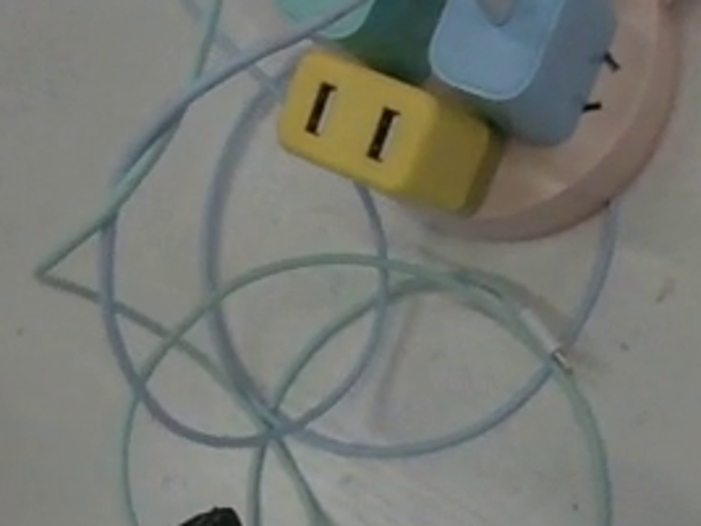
does pixel [302, 24] sit closer to the lens than pixel [194, 433] does
Format: JSON

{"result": true}

How far off is pixel [414, 522] from whoever took this picture in cm? Format: JSON

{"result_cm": 30.7}

Looking at this photo, what's the depth of pixel [639, 124] in cm? Format: JSON

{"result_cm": 27.7}

Determine whether pixel [341, 362] is located at a distance greater than 20 centimetres from the camera. Format: JSON

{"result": true}

How far away does pixel [445, 477] sit from the point where this was shot in cm? Format: JSON

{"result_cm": 30.5}

